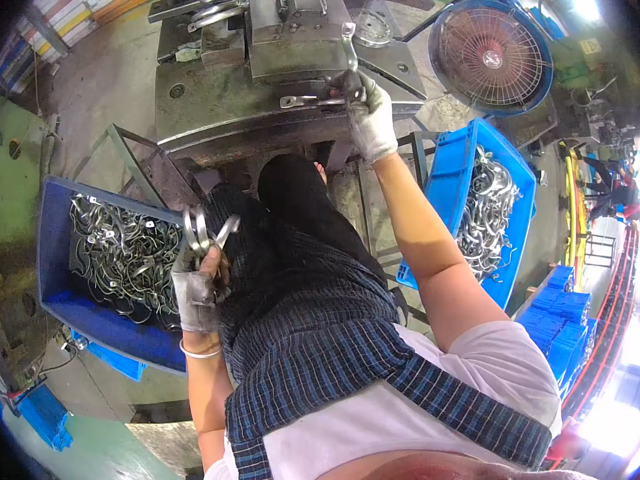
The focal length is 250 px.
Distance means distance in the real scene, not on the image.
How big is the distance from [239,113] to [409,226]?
0.272 metres

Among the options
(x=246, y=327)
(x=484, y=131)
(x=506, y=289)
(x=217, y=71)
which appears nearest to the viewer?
(x=217, y=71)

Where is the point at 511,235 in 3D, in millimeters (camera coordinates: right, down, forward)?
(568, -9, 572)

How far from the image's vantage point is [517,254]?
553 mm

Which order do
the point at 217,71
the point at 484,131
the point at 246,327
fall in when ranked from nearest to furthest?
the point at 217,71 < the point at 246,327 < the point at 484,131

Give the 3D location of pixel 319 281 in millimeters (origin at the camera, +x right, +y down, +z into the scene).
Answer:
(-2, 73, 426)

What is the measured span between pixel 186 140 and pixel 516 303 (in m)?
2.205

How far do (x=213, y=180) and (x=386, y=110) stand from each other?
2.107ft

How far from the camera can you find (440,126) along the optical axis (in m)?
1.194

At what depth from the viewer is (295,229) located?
491mm

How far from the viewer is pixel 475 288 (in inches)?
10.76

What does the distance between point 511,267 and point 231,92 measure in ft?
2.655

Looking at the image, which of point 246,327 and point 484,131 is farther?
point 484,131

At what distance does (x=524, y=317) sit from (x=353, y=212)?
1515 mm

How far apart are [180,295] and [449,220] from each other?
531 millimetres

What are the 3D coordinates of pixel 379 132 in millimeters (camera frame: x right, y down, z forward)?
(68, -124, 261)

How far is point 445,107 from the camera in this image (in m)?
1.212

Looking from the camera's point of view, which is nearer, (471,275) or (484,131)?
(471,275)

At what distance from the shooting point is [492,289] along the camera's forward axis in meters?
0.622

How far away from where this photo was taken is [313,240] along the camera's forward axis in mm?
473

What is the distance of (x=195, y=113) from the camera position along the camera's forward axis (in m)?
0.268

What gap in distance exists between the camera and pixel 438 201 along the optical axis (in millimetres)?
555
